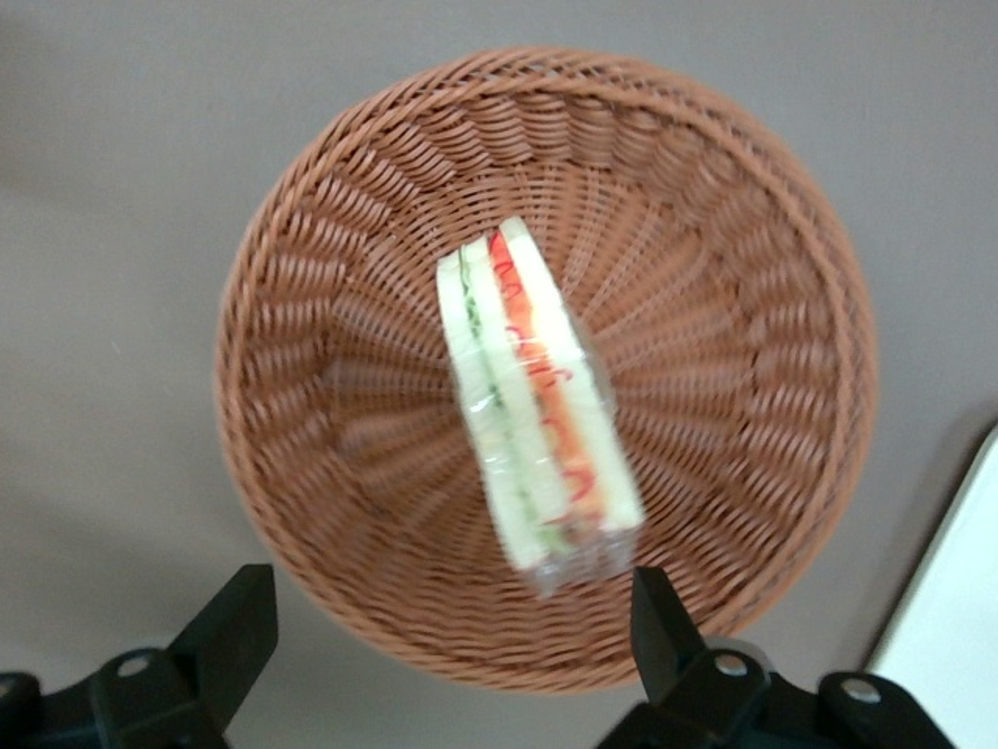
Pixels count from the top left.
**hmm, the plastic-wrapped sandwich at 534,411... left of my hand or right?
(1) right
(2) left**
(1)

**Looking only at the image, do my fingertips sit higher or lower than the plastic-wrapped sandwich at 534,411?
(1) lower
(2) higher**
(1)

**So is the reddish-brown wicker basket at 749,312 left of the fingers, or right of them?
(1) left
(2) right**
(2)

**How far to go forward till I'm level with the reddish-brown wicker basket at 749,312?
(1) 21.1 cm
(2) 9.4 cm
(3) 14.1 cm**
(3)

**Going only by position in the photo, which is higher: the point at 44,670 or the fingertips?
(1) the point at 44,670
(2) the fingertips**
(2)

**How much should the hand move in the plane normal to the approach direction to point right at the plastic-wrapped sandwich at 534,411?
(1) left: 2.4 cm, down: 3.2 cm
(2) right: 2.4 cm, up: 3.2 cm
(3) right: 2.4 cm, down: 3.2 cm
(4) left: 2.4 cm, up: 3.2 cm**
(2)

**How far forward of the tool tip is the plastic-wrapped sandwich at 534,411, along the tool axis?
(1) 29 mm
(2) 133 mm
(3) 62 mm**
(3)

